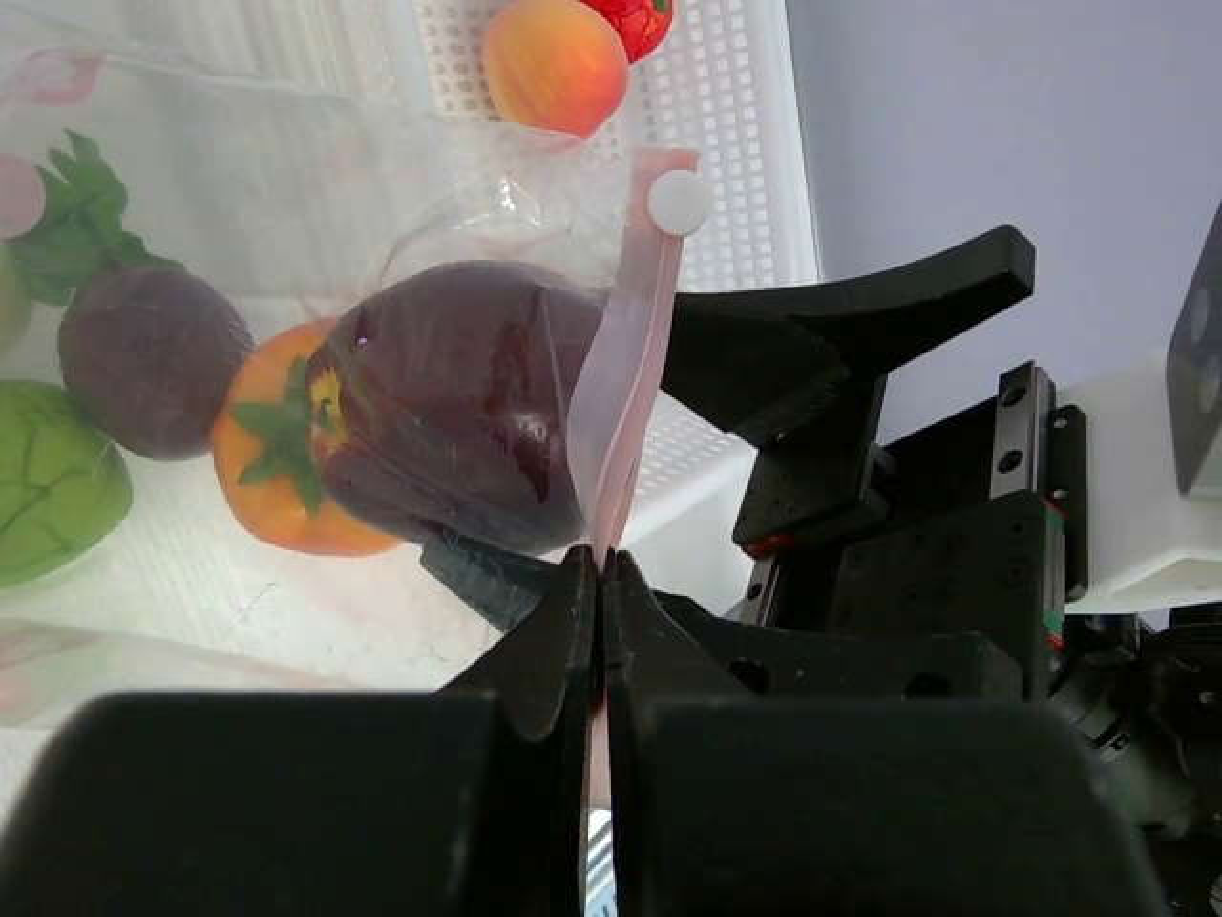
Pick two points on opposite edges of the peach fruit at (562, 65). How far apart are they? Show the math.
Physical size ≈ 8.2 cm
Opposite edges: (482, 47), (628, 80)
Size in pixels = sqrt((628 - 482)^2 + (80 - 47)^2) = 150 px
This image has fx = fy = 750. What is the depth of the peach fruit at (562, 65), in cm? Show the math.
Depth = focal length * physical size / size in pixels = 750 * 8.2 / 150 = 41.0 cm
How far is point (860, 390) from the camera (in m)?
0.211
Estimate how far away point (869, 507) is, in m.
0.186
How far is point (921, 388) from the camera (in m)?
0.768
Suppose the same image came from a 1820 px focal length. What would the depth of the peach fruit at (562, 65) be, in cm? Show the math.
Depth = focal length * physical size / size in pixels = 1820 * 8.2 / 150 = 99.5 cm
